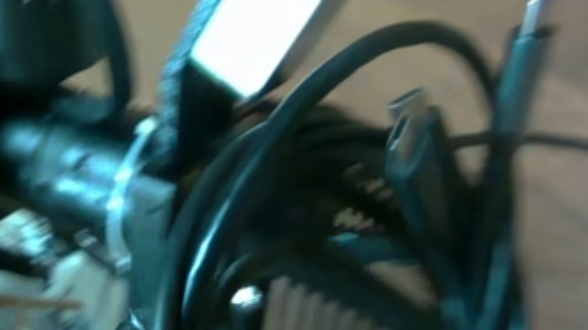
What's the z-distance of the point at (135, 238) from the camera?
17.0 centimetres

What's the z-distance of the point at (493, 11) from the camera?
53.8 centimetres

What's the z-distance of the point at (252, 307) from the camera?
16.3 centimetres

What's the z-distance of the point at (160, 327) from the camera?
8.7 centimetres

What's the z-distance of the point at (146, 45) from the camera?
83.0 centimetres

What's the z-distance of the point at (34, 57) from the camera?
18.4 centimetres

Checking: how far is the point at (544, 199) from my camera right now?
45.1 centimetres

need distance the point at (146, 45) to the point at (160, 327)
79.6 centimetres

